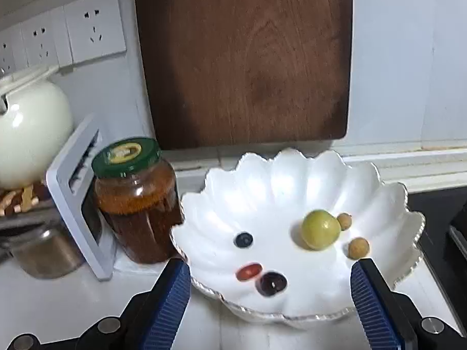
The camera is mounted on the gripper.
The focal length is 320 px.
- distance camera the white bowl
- Roughly 17.8 inches from the viewpoint.
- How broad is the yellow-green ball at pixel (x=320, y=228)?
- Around 1.8 inches across.
